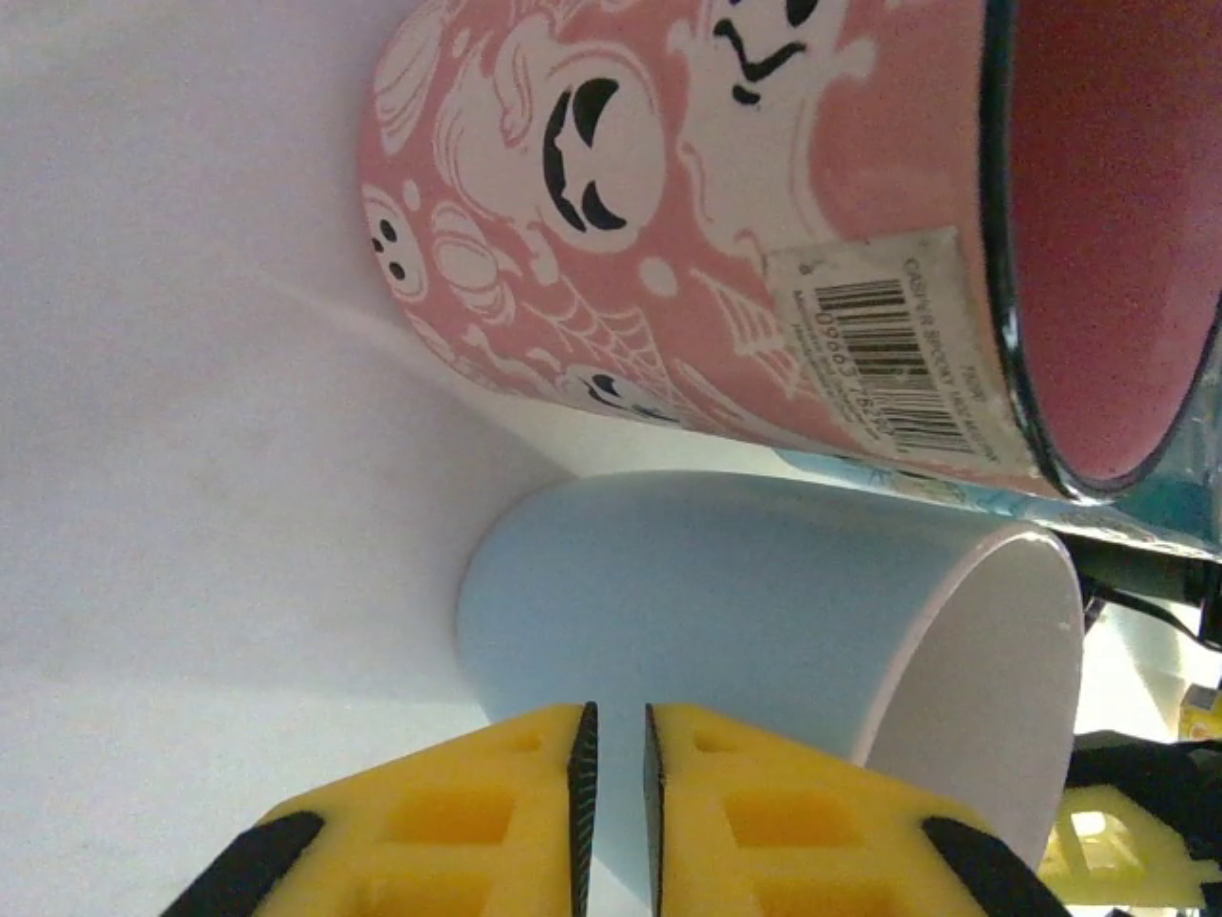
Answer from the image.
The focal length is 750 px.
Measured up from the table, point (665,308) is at 0.079 m.
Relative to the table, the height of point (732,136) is 0.094 m.
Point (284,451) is 0.000 m above the table.
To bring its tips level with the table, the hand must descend 0.077 m.
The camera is 0.142 m above the table.
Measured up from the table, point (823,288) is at 0.101 m.
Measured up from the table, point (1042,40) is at 0.091 m.
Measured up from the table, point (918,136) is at 0.112 m.
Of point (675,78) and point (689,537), point (675,78) is higher.
